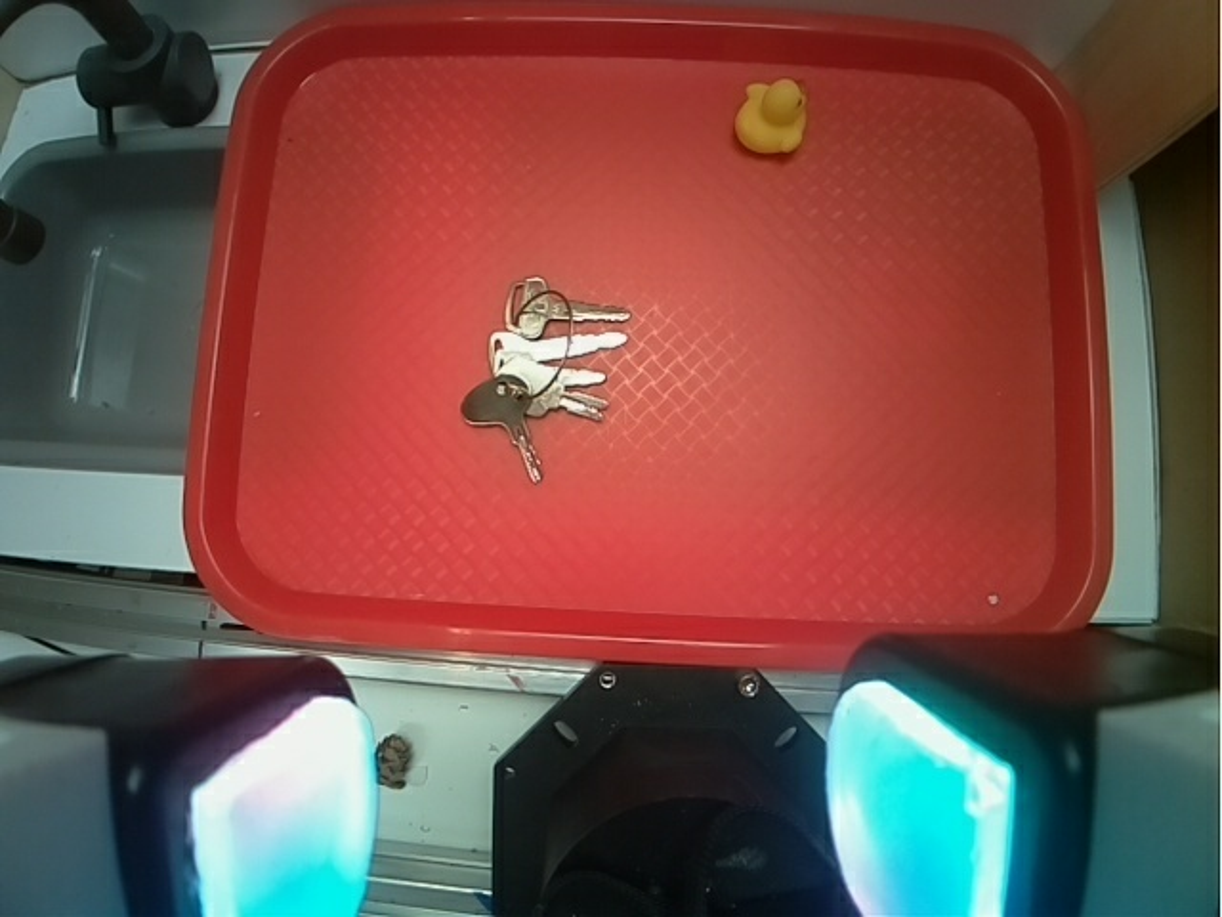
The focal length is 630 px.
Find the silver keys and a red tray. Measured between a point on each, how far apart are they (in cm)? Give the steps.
Silver keys: at (537, 375), depth ~ 28.7 cm
Red tray: at (289, 554), depth ~ 28.6 cm
Difference across the image ~ 14.1 cm
Depth difference = 28.7 - 28.6 = 0.1 cm
Distance = sqrt(difference across the image**2 + depth difference**2) = sqrt(14.1**2 + 0.1**2) = 14.1 cm
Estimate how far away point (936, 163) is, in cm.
28.9
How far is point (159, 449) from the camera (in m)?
0.309
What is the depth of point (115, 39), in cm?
26.8
